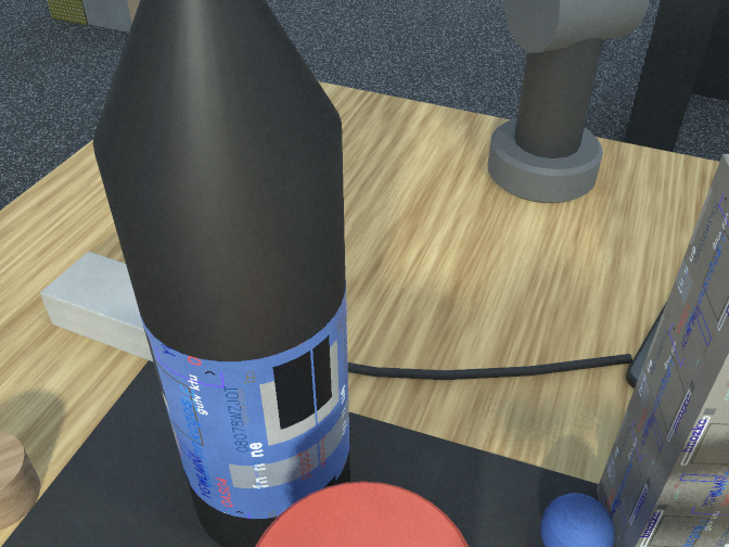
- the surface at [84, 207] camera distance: 0.62 m
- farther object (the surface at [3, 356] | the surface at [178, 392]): the surface at [3, 356]
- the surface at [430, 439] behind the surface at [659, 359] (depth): 0.12 m
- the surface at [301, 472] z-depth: 0.35 m
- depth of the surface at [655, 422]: 0.33 m
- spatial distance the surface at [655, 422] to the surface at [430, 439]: 0.15 m
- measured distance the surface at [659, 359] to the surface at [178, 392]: 0.21 m
